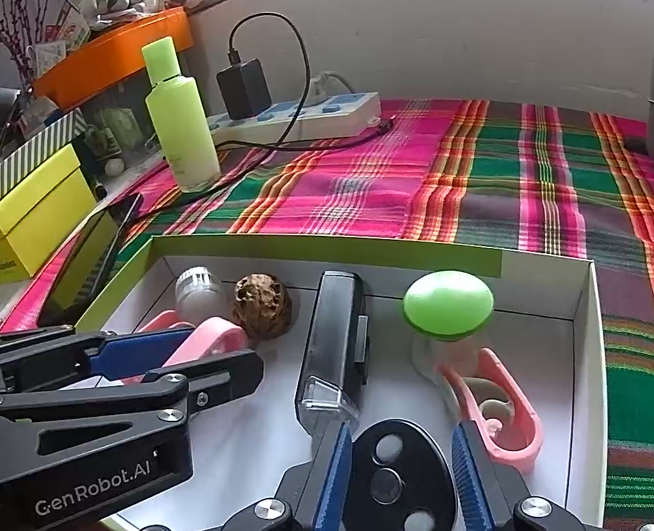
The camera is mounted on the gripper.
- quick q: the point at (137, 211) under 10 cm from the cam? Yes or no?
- No.
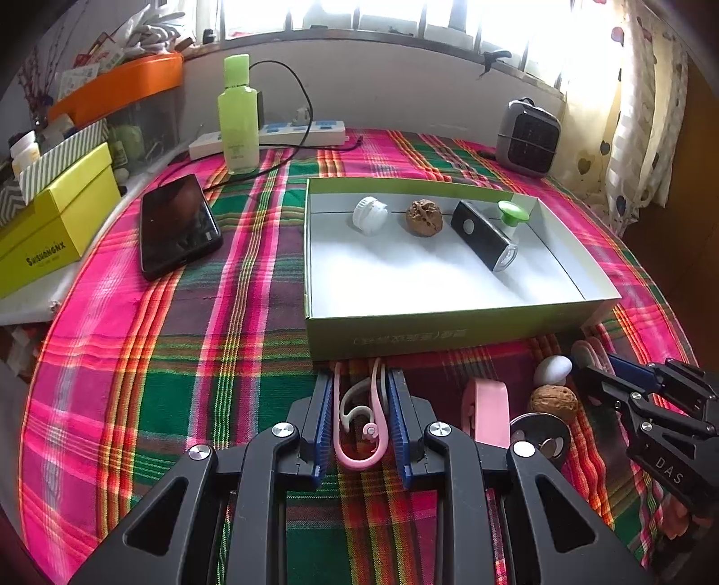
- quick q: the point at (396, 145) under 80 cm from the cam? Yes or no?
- Yes.
